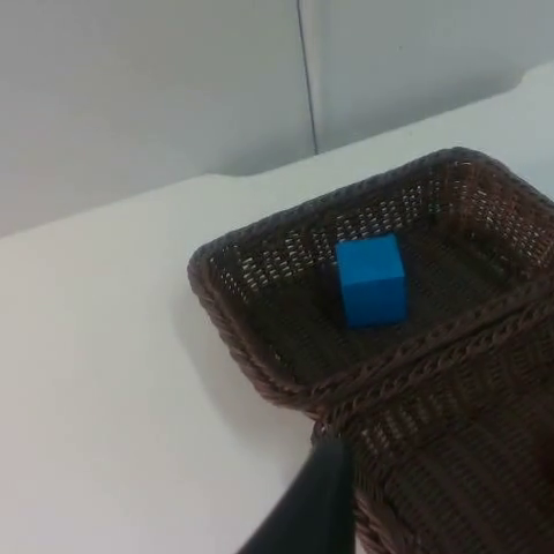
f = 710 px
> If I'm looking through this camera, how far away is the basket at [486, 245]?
~64.1 cm
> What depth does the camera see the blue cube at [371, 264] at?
~55.1 cm
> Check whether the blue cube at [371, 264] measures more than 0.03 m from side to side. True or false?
true
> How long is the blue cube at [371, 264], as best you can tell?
~7.0 cm
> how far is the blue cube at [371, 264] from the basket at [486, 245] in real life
~13.9 cm
